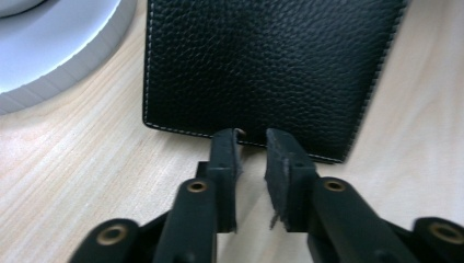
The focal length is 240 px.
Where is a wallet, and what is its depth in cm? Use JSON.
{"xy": [259, 65], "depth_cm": 8.9}
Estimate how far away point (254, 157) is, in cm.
11.7
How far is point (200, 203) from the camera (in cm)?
6.2
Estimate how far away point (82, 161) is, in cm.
12.3
